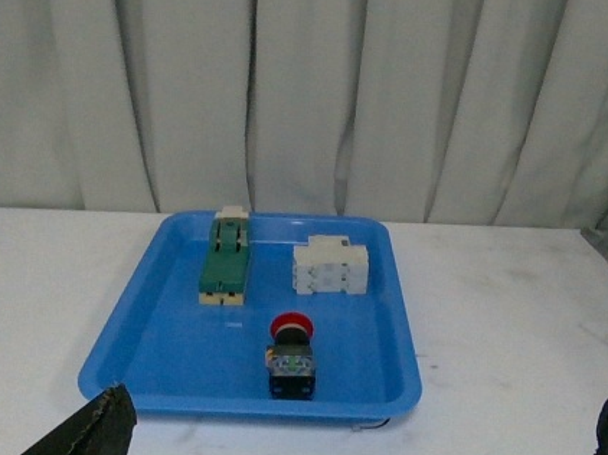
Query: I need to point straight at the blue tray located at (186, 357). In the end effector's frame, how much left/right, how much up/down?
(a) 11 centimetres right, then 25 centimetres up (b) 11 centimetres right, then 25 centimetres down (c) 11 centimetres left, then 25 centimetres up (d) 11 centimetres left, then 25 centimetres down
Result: (d) 11 centimetres left, then 25 centimetres down
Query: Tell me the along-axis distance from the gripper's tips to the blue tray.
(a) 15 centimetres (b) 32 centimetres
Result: (b) 32 centimetres
